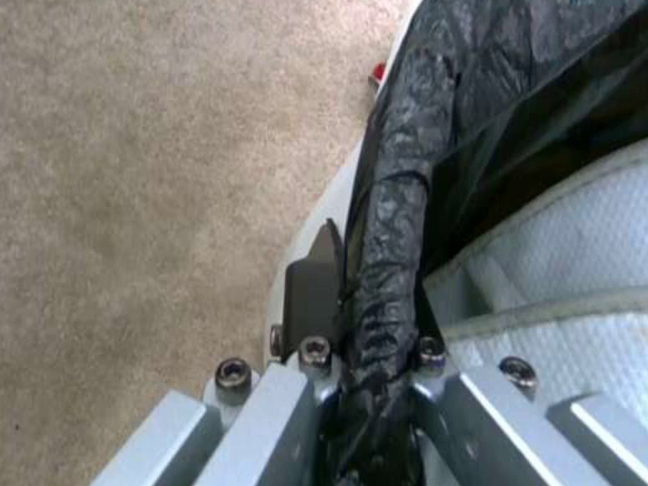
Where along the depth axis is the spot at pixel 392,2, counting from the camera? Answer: 0.599 meters.
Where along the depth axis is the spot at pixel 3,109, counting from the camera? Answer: 0.390 meters.
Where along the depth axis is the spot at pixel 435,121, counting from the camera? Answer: 0.115 meters.
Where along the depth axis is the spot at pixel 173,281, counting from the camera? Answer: 0.386 meters.
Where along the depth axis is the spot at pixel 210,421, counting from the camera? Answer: 0.080 meters.
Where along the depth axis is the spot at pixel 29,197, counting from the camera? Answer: 0.372 meters.
